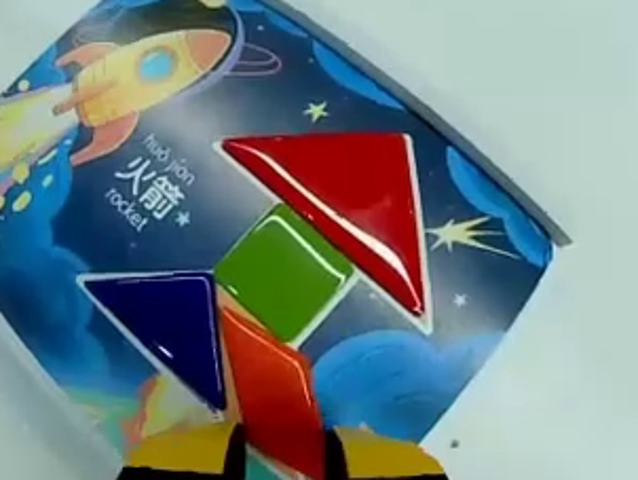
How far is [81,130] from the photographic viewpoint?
0.14 meters

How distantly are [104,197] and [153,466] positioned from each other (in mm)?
89

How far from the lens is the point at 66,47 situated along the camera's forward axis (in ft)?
0.49

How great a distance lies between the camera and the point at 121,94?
14.5 centimetres

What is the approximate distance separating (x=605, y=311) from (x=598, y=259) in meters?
0.03

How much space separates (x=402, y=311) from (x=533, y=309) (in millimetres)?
71

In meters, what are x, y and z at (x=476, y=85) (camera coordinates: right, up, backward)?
(0.073, 0.069, -0.186)

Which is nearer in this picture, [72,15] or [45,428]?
[45,428]

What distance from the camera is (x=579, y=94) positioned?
194 mm

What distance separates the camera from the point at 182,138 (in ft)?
0.47

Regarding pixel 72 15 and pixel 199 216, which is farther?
pixel 72 15

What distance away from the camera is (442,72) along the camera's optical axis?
0.18 metres

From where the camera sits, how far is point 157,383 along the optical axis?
0.12 meters

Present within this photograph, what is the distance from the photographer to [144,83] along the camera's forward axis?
0.484 feet

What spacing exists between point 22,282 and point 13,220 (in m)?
0.02

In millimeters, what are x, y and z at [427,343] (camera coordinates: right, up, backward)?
(35, -33, -137)

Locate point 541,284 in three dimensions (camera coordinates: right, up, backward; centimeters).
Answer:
(9.5, -2.0, -17.2)

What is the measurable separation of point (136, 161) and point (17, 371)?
3.88 inches

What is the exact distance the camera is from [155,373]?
125 mm

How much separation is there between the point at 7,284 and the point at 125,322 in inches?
1.90
